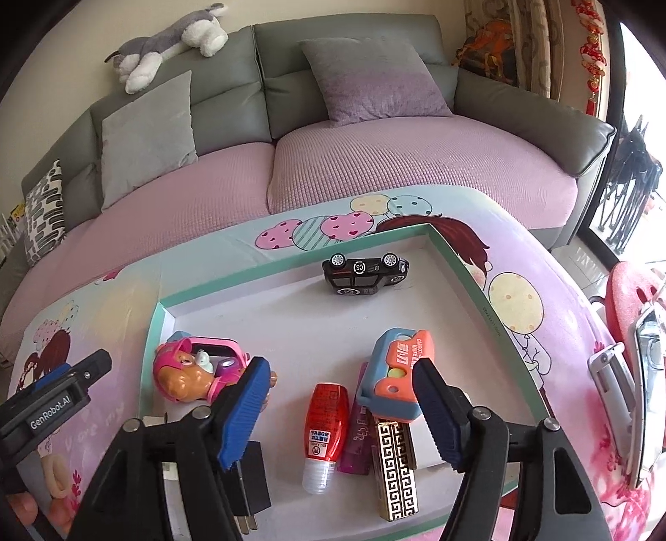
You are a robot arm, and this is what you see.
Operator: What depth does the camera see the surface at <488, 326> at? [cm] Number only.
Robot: 17.2
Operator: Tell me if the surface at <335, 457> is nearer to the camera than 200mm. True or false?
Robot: true
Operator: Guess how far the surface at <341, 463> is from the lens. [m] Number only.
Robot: 0.129
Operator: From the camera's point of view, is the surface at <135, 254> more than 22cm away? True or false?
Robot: true
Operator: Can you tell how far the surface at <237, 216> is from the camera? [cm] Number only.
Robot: 42.1
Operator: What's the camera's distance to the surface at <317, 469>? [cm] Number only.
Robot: 12.2
